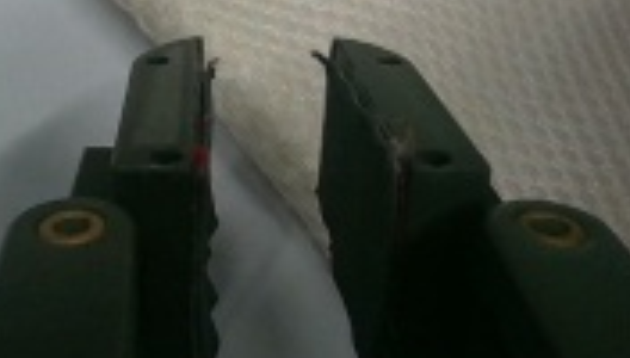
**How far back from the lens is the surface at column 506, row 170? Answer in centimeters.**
around 13.1 cm

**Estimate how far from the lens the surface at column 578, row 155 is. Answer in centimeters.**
around 14.5 cm

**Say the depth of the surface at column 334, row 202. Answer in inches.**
around 3.7 in

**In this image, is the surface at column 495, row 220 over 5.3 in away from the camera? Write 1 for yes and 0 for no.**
0

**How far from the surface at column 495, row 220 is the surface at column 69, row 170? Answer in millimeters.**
around 71 mm

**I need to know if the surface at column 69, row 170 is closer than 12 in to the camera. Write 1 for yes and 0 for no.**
1

